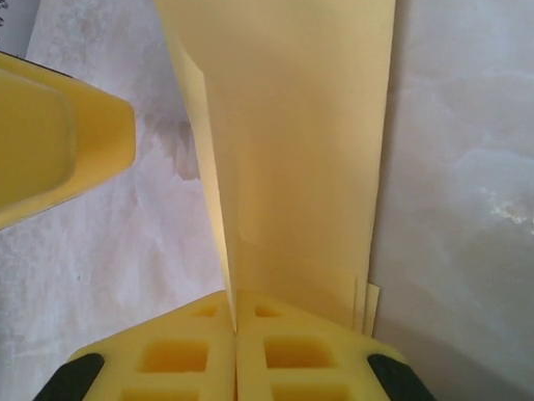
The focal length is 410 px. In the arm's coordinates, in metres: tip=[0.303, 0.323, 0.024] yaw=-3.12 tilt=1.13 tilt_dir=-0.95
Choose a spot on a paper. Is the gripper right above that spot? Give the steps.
Paper: at (299, 110)
Spot straight below the gripper: (283, 311)
Offset right in the picture ≈ 0.014 m
Offset up in the picture ≈ 0.049 m
Picture right, in the arm's axes = (cos(yaw), sin(yaw)) = (cos(-3.12), sin(-3.12)) = (-1.000, -0.022)
Picture up, in the arm's axes = (-sin(yaw), cos(yaw)) = (0.022, -1.000)
Move = offset right × picture right + offset up × picture up = 0.014 × (-1.000, -0.022) + 0.049 × (0.022, -1.000) = (-0.013, -0.049) m
Goal = tip + move = (0.303, 0.323) + (-0.013, -0.049) = (0.290, 0.274) m
Distance to move = √((-0.013)² + (-0.049)²) = 0.051 m
Lined up (within 0.02 m)? 0.051 ≥ 0.02, so no
